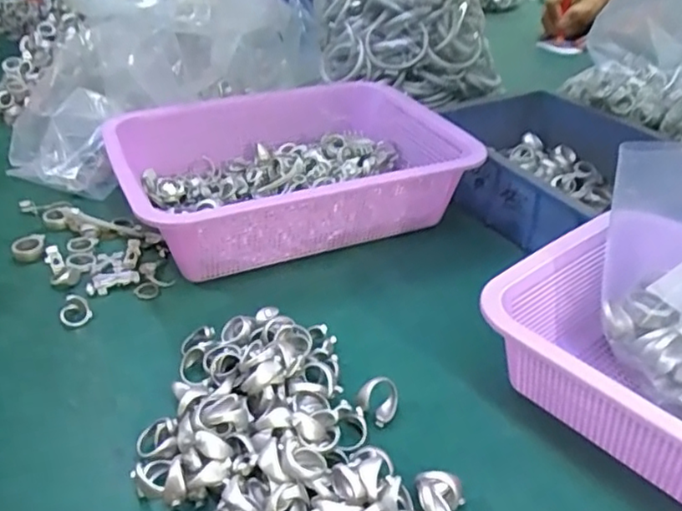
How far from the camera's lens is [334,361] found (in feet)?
1.406

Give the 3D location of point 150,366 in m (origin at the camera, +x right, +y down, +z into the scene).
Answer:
(-0.130, 0.075, 0.421)

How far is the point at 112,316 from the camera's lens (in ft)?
1.542

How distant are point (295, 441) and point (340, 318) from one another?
0.143 metres

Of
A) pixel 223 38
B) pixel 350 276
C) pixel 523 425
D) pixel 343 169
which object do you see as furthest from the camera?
pixel 223 38

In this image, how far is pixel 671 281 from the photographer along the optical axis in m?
0.404

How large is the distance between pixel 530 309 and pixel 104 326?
305mm

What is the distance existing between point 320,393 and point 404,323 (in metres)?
0.105

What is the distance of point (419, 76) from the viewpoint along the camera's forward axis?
29.17 inches

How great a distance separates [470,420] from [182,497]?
7.18 inches

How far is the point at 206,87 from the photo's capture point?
0.680 m

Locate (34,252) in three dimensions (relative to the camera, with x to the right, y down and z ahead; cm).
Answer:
(-25.9, -0.3, 52.0)

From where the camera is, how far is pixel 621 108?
641 mm

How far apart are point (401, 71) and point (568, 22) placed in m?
0.487

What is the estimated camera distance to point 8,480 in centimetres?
34.6

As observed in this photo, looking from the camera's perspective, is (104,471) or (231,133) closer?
(104,471)

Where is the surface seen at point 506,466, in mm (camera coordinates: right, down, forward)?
(98, 125, 378)

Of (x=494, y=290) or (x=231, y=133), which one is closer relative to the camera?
(x=494, y=290)

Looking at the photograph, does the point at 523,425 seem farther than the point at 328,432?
Yes

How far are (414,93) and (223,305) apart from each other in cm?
39.9

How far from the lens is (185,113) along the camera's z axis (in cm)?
60.3

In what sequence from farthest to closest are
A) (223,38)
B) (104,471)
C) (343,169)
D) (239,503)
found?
(223,38) > (343,169) > (104,471) > (239,503)

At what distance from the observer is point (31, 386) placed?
16.12 inches
